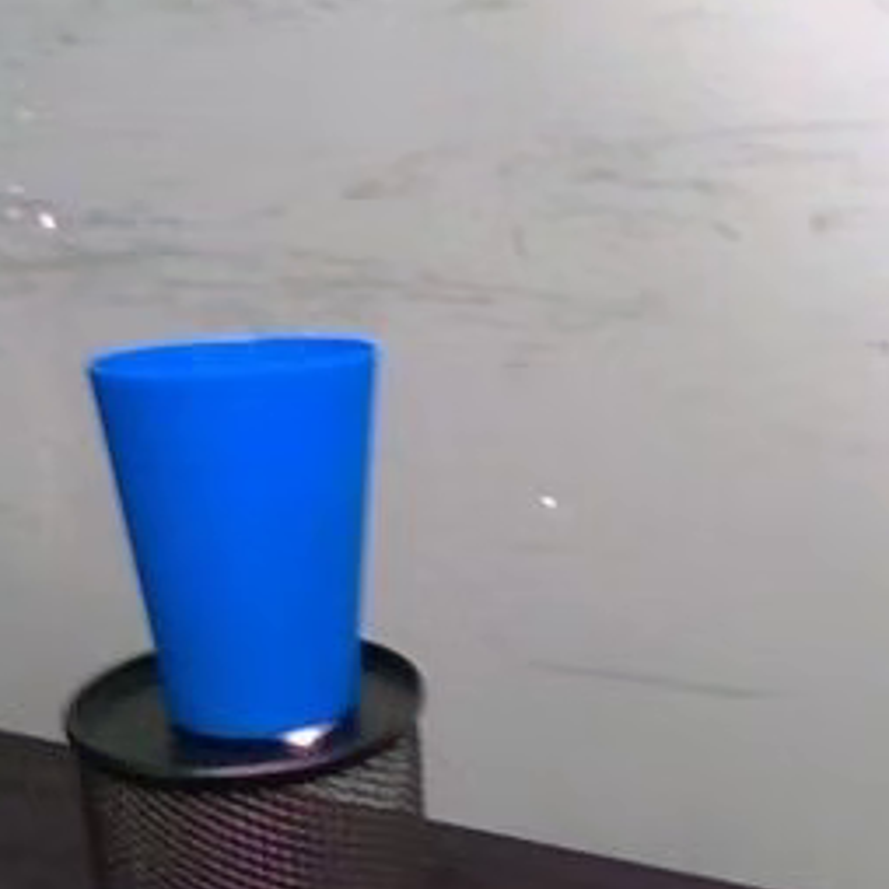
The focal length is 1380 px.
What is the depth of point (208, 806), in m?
0.29
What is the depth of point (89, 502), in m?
0.88
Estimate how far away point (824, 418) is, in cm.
63.4
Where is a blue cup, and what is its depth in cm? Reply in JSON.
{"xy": [232, 435], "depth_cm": 27.6}
